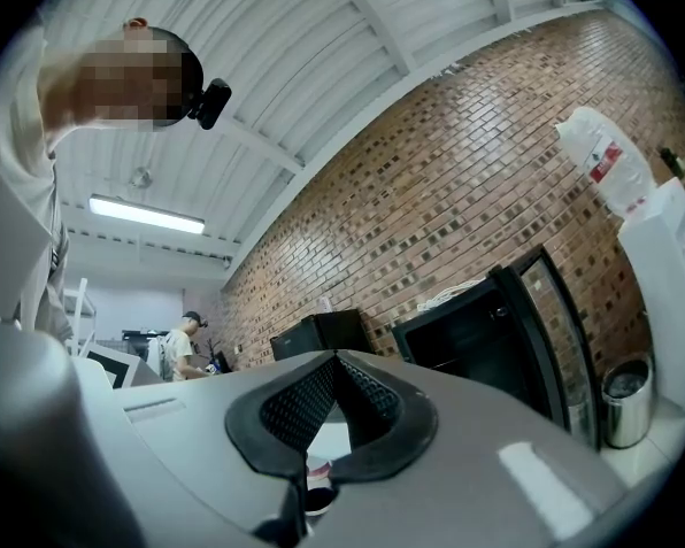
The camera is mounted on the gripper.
what's the real distance the point at <253, 254> to the fridge @ <471, 337>
Answer in m. Number only.
=> 2.24
Distance of the fridge @ <471, 337> from camera < 0.34 metres? Yes or no?
=> No.
Depth of the point at <194, 172> from the viewer, in m? Number only.
=> 1.31
Which is further into the scene, the point at <278, 357> or the point at <323, 347>?
=> point at <278, 357>
From where this photo was taken, how far away is the point at <253, 254>, in m? Number only.
=> 2.03
How far away from the viewer does the point at <291, 129> sit, in m? Number only.
=> 1.42
Give the depth of the point at <254, 248> relative to the camera. Answer in m. Number only.
=> 2.02
In this photo, does the point at <251, 166> lie less than 4 metres from the point the shot was taken from? Yes or no?
=> Yes.
